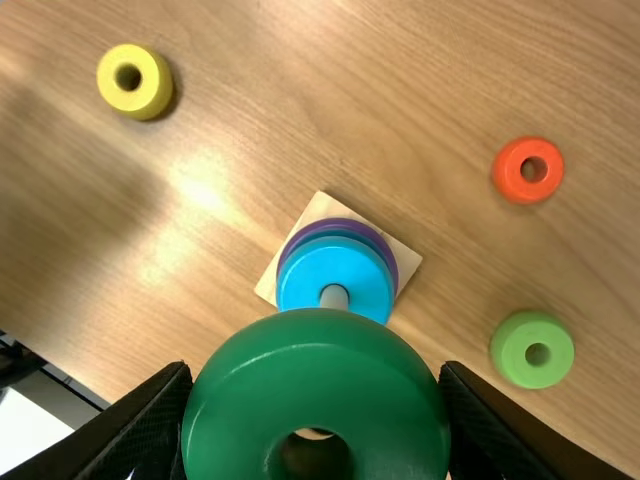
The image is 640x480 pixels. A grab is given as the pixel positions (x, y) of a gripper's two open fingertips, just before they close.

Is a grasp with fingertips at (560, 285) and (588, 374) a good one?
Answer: No

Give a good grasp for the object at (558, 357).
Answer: [[490, 383], [561, 304]]

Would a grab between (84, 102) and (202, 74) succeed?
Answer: Yes

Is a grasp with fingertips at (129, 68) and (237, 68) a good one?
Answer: No

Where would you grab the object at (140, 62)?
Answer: [[121, 129], [164, 39]]

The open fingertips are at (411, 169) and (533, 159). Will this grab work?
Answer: No

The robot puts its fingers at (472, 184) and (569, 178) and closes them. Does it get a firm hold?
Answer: Yes

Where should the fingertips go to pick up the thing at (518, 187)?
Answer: [[516, 122], [523, 218]]

